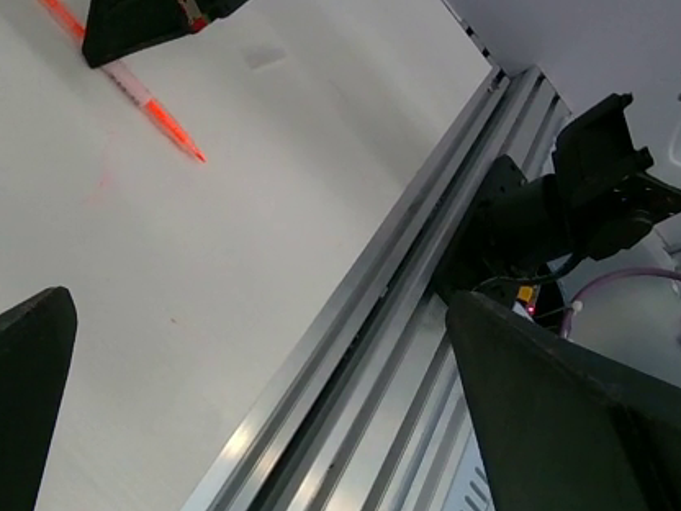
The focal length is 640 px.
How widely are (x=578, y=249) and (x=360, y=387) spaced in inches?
7.63

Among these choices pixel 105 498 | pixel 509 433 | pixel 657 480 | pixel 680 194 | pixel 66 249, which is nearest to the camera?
pixel 657 480

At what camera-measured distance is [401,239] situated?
46.8 centimetres

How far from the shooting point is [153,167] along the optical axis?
333 millimetres

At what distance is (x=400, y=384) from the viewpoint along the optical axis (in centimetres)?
40.5

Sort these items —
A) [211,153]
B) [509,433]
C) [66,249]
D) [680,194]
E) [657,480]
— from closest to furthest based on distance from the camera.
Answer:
[657,480] → [509,433] → [66,249] → [211,153] → [680,194]

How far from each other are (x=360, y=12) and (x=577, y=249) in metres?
0.260

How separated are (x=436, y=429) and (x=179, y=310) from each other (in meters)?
0.187

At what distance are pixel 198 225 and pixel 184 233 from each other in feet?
0.038

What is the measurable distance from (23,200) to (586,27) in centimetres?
63.7

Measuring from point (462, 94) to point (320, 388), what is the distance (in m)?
0.359

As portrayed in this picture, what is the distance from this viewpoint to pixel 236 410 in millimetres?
317

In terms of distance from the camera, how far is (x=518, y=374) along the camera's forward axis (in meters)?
0.117

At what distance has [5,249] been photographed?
10.38 inches

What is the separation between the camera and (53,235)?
281mm

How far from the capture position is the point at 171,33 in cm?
30.0

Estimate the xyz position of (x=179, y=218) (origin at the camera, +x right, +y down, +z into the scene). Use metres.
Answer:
(-0.086, -0.020, 0.333)

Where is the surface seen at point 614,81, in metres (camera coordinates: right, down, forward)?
(0.304, -0.195, 0.733)

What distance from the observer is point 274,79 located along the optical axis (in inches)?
16.86

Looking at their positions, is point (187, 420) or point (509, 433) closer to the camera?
point (509, 433)

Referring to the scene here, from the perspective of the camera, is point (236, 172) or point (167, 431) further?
point (236, 172)

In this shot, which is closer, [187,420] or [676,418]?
[676,418]

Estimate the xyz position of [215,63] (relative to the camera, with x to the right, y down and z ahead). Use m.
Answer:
(-0.080, -0.122, 0.395)
